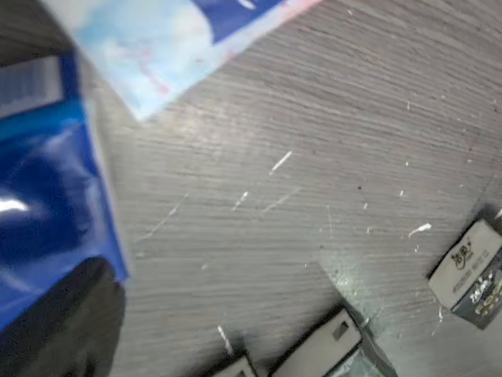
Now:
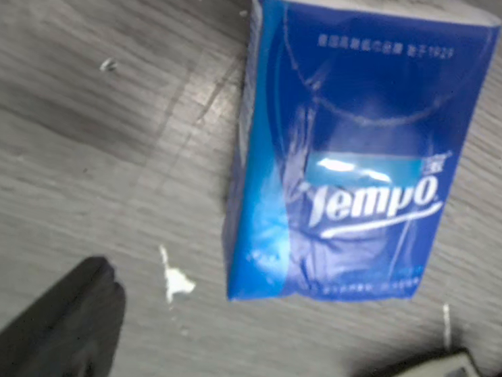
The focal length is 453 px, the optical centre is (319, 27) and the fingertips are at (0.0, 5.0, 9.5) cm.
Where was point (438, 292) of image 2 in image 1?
[208, 320]
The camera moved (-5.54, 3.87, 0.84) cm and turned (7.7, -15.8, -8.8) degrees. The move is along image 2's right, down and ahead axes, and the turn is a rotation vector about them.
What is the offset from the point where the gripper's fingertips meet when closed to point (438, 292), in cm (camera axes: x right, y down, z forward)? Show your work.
Match in image 1: (208, 320)
Lens distortion: small
Without the rotation = (208, 320) rotated by (-7.7, 15.8, 8.8) degrees = (280, 386)
Parallax in x = 280 - 438 = -158 px
Pixels from centre = 280 - 319 = -39 px
Depth = (focal length · move right - pixels from centre · move ahead) / parallax = (453 · (-5.54) - (-39) · 0.84) / (-158) = (-2509.62 - (-32.76)) / (-158) = -2476.86 / (-158) = 15.7 cm
Right of the camera ≈ 4.1 cm
Down from the camera ≈ 8.6 cm
From the fingertips = (right, down, depth) - fingertips = (4.1, 8.6, 15.7) - (0.0, 5.0, 9.5) = (4.1, 3.6, 6.2) cm
Between the fingers? no
